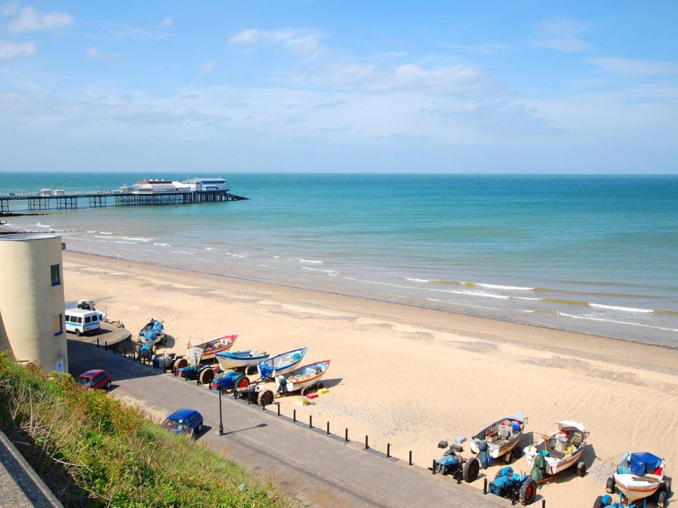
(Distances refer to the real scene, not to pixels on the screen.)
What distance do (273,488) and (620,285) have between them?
38.7 metres

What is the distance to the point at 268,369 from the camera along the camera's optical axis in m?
24.2

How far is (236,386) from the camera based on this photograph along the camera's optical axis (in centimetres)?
2236

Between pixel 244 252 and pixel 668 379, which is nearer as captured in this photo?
pixel 668 379

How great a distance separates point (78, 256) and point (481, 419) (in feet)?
159

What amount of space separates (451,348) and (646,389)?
8.91 metres

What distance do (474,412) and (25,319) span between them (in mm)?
16621

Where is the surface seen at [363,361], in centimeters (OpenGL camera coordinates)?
(113, -508, -2730)

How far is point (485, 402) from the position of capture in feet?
74.6

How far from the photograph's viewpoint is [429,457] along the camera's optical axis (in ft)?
59.7

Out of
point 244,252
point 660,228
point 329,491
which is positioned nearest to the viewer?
point 329,491

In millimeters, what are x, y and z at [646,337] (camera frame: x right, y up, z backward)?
(16987, -4638, -31851)

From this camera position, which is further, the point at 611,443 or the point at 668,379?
the point at 668,379

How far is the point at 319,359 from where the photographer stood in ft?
89.9

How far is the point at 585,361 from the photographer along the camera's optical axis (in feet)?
91.0

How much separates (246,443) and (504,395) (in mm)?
11221

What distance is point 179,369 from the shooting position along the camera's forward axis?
2394cm

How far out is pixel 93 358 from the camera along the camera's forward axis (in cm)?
2507

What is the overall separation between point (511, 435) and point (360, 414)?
18.4 feet

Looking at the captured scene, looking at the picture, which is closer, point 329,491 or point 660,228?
point 329,491

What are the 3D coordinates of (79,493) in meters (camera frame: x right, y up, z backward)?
(-4.23, -3.91, -9.47)

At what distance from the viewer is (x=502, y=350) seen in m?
29.3

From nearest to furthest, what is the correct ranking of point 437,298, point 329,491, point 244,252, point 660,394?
1. point 329,491
2. point 660,394
3. point 437,298
4. point 244,252
